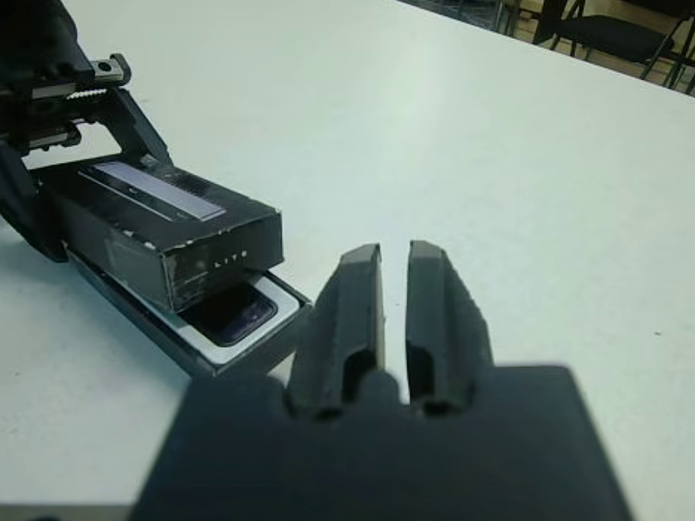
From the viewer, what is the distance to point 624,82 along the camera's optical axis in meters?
0.479

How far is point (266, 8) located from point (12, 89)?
444 millimetres

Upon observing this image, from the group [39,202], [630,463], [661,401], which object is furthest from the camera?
[39,202]

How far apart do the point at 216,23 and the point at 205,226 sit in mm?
438

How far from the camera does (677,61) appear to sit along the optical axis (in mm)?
1947

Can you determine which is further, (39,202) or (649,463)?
(39,202)

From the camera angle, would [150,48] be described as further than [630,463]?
Yes

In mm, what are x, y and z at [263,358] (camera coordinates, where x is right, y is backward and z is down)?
(-32, -174, 38)

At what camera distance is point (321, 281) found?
0.740 feet

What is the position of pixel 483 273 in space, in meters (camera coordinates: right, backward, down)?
(0.074, -0.235, 0.007)

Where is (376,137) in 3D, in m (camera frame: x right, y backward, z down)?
(0.023, -0.344, -0.096)

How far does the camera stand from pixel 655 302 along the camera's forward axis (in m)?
0.223

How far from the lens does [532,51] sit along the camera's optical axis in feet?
1.760

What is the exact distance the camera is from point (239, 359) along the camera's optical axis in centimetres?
16.5

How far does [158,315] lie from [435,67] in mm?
402

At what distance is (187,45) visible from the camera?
1.516 ft

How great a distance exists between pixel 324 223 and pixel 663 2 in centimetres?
247.9

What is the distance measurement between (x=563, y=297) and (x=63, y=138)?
0.278 m

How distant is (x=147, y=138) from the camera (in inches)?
9.56

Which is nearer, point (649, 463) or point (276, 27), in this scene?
point (649, 463)

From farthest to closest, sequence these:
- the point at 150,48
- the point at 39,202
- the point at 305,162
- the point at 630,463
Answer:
the point at 150,48 > the point at 305,162 > the point at 39,202 > the point at 630,463

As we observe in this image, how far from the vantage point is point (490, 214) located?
27.7 cm

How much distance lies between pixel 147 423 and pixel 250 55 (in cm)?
38.9
